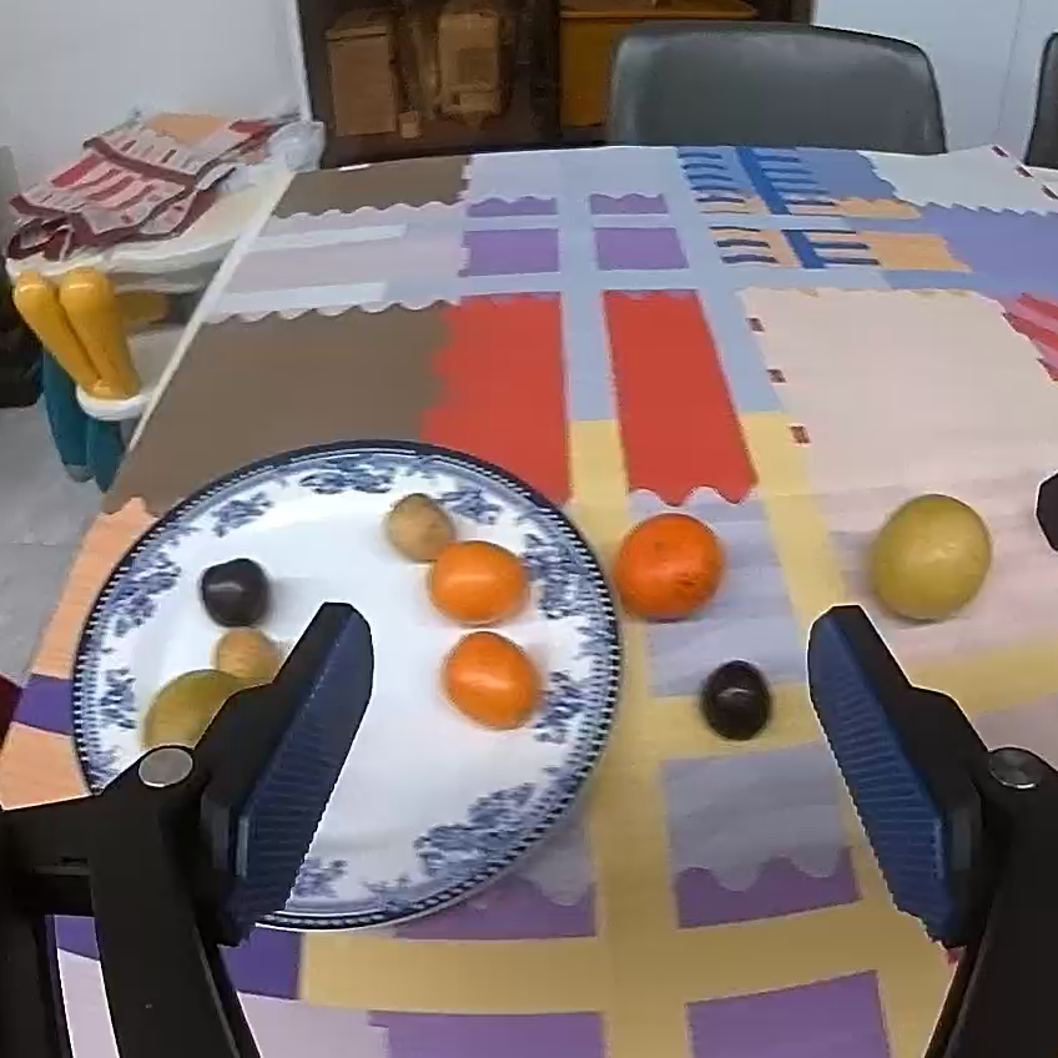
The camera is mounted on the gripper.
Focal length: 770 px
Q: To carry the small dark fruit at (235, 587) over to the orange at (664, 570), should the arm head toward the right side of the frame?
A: yes
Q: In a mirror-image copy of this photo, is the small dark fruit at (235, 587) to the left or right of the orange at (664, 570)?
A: right
